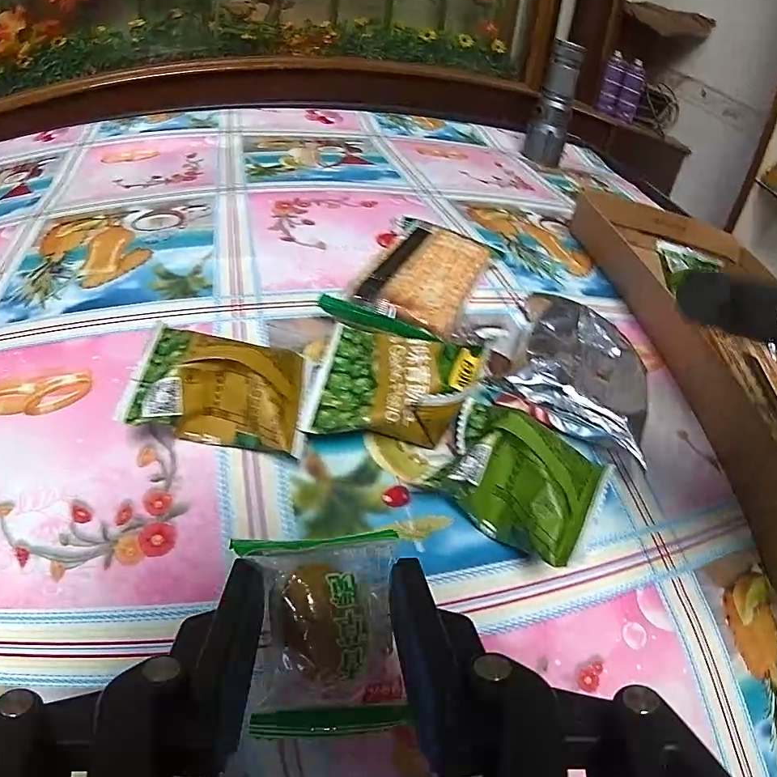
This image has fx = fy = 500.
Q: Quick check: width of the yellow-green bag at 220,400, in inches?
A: 1.5 in.
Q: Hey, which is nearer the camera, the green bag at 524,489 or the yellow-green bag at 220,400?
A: The green bag.
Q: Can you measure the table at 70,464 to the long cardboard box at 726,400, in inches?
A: 11.2 in.
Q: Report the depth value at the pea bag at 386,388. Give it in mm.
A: 168 mm.
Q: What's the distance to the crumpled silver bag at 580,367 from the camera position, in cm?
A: 18.3 cm.
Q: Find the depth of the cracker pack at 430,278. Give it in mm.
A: 217 mm.
